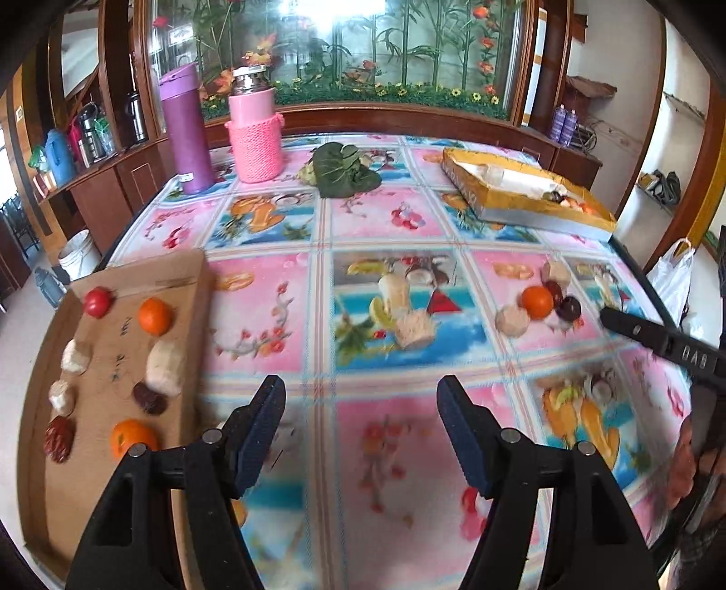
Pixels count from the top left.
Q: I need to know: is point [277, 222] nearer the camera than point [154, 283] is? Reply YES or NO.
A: NO.
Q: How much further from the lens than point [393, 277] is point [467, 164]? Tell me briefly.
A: Behind point [393, 277], at a greater camera distance, sits point [467, 164], by 6.9 in.
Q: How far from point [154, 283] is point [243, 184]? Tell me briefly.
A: From point [243, 184] to point [154, 283] it is 9.2 in.
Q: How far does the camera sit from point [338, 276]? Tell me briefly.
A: The z-distance from the camera to point [338, 276] is 9.8 in.
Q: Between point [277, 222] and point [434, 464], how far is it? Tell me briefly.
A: Taking depth into account, point [434, 464] and point [277, 222] are 11.4 in apart.
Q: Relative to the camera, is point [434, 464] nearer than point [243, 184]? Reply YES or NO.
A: YES.
